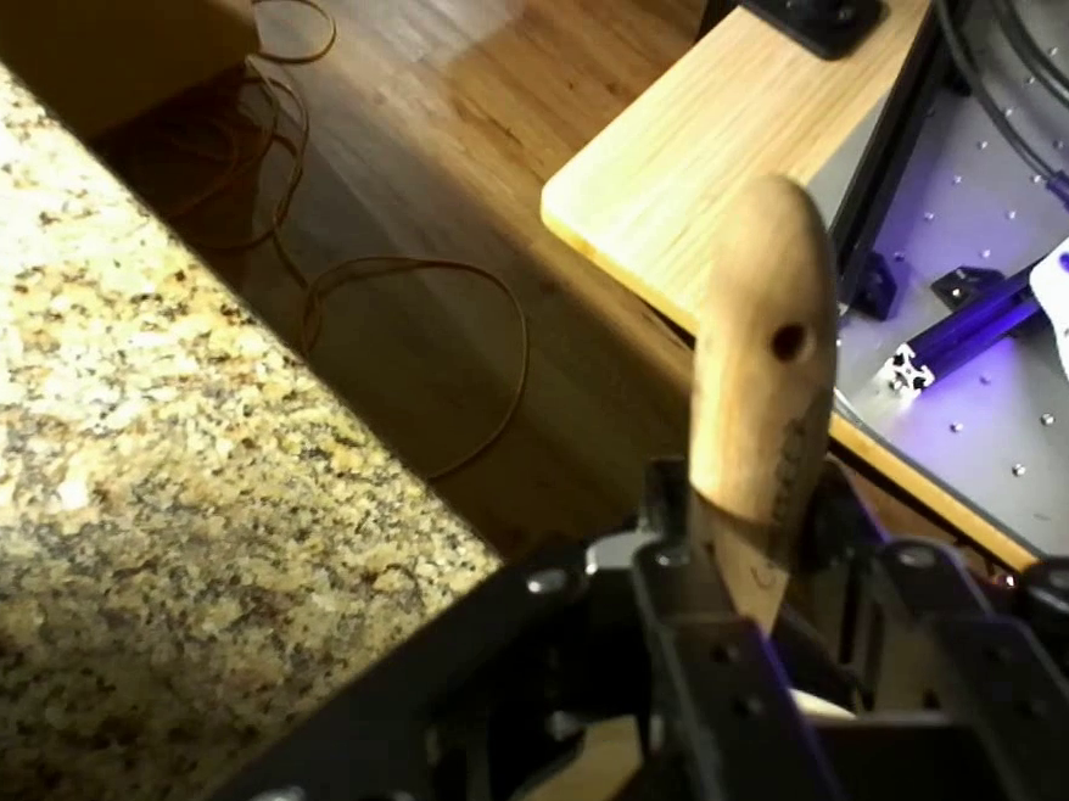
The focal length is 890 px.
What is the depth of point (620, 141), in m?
0.554
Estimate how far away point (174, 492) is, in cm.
45.9
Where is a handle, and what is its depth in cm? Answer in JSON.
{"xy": [764, 373], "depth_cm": 13.9}
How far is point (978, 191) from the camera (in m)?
0.563
